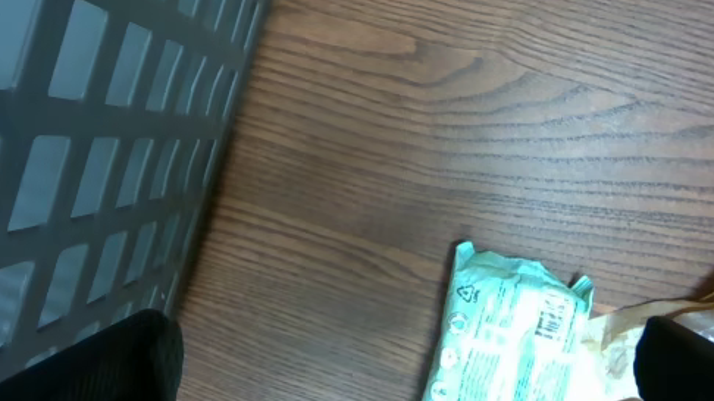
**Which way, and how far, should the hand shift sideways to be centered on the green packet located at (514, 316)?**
Something like 62 millimetres right.

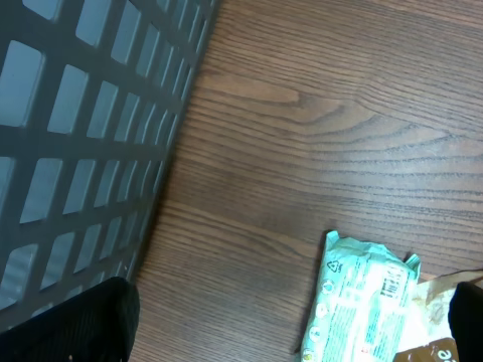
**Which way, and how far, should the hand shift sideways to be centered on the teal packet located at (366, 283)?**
Something like 62 millimetres right.

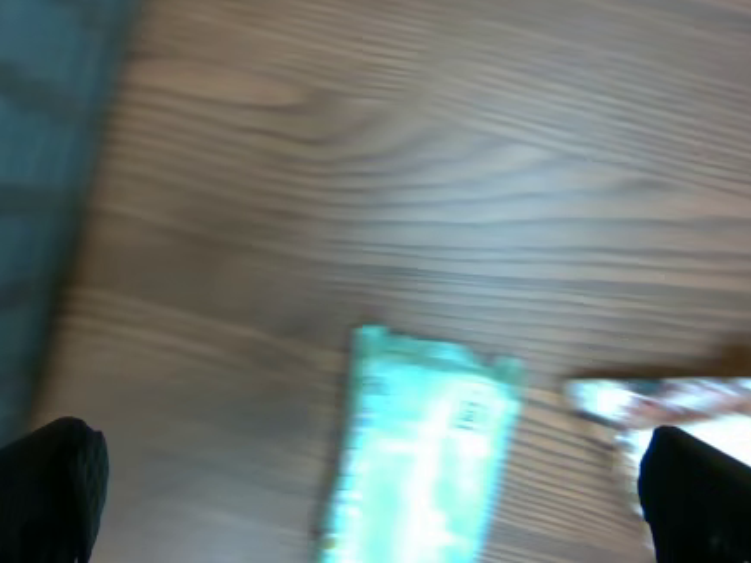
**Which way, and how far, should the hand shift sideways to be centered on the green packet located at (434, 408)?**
Something like 33 millimetres right.

